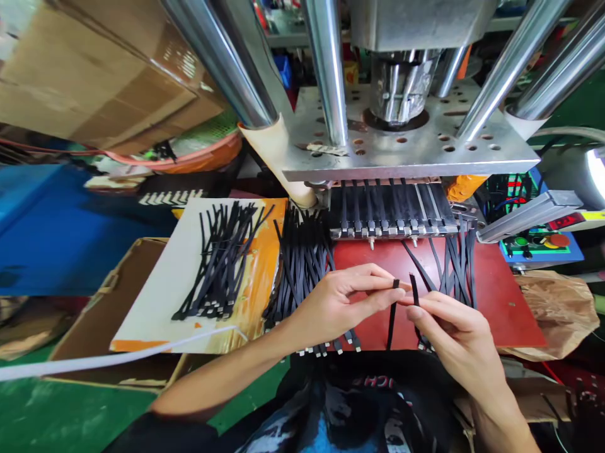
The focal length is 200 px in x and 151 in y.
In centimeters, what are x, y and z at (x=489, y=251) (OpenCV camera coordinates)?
(36.4, 6.6, 31.3)

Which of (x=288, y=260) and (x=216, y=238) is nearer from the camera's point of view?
(x=288, y=260)

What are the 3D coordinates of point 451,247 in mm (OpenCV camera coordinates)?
(296, 58, 337)

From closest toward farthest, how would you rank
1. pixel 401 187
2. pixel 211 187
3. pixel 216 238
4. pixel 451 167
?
pixel 451 167
pixel 401 187
pixel 216 238
pixel 211 187

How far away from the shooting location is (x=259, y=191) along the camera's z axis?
98.5 centimetres

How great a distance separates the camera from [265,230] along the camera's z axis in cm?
46.4

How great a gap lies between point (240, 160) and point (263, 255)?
0.497 m

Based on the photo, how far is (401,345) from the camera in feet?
0.916

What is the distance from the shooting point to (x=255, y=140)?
296 millimetres

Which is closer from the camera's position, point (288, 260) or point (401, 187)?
point (401, 187)

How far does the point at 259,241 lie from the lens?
1.488 feet

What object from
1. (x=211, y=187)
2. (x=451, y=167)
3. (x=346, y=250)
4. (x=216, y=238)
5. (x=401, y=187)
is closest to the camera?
(x=451, y=167)

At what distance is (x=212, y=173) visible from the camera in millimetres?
691

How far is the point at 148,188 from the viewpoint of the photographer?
0.711 meters

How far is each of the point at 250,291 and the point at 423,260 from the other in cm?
33.7

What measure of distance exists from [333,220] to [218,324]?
1.010 feet

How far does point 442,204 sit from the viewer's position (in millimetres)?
292

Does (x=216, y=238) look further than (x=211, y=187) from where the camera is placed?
No

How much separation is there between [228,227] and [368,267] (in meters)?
0.365

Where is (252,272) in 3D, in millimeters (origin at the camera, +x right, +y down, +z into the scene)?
(-91, 118, 419)

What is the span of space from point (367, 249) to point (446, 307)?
21.4 centimetres

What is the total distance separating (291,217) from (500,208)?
51.5 centimetres

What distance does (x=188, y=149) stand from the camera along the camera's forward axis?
641 mm
